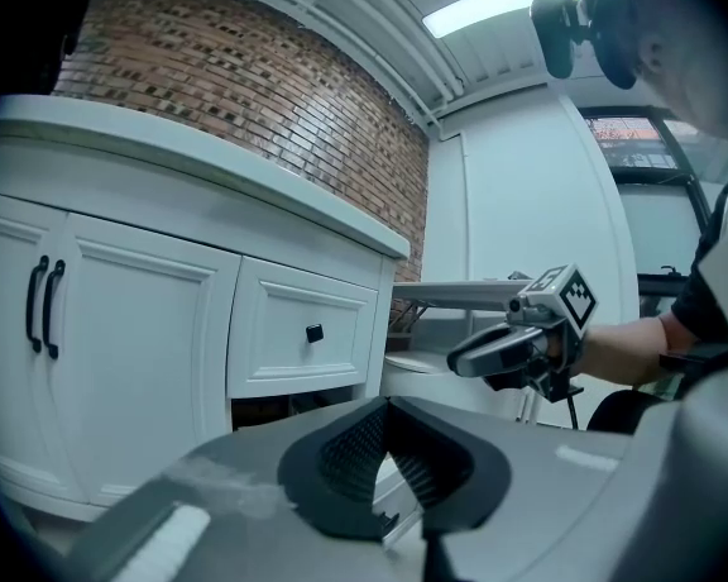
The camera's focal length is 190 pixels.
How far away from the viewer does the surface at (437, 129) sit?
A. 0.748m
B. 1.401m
B
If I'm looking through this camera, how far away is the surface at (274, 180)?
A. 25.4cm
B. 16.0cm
A
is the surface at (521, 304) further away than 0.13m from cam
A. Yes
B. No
A
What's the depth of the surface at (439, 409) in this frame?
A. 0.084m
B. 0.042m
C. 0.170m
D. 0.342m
A
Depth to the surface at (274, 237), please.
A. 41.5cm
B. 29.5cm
B
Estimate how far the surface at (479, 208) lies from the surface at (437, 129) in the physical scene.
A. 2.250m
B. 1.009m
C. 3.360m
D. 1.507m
B
